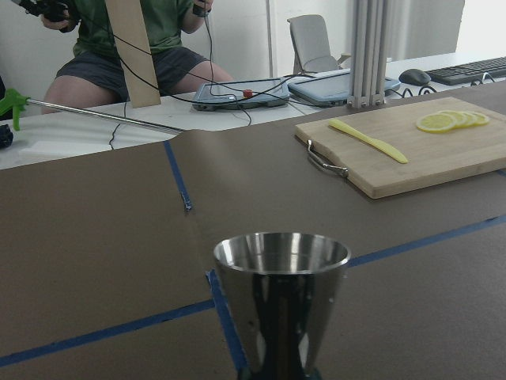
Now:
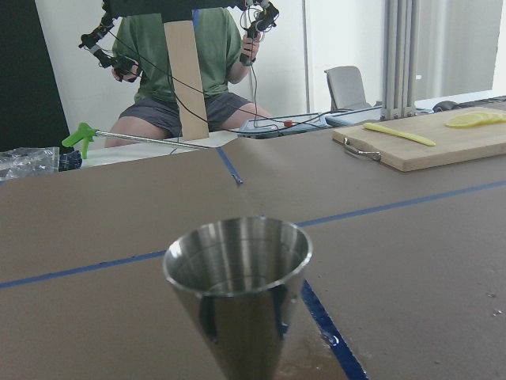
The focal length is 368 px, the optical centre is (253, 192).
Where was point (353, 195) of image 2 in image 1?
hidden
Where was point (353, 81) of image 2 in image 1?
[318, 31]
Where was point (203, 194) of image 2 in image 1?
[145, 226]
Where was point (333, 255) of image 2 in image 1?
hidden
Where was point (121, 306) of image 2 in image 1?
out of view
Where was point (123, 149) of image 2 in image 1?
[62, 117]
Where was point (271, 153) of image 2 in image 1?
[227, 157]
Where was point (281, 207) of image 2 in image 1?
hidden
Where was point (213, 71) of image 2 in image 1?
[163, 21]
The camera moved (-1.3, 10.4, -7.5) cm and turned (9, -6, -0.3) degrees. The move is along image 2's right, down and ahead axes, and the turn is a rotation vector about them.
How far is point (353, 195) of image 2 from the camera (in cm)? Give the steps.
In image 1: hidden, so can't triangulate
Depth by eye ≈ 43.9 cm
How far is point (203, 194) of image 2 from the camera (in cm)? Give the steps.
In image 1: (145, 226)
Lens distortion: small
With the camera's turn undone = (145, 226) rotated by (-9, 6, 0.3) degrees = (183, 284)
Disparity in y = 284 − 194 = 90 px
Pixels from centre = 284 − 192 = 92 px
Depth = (focal length × move down − pixels from centre × move ahead) ÷ disparity = (368 × 10.4 − 92 × (-7.5)) ÷ 90 = (3827.2 − (-690)) ÷ 90 = 4517.2 ÷ 90 = 50.2 cm
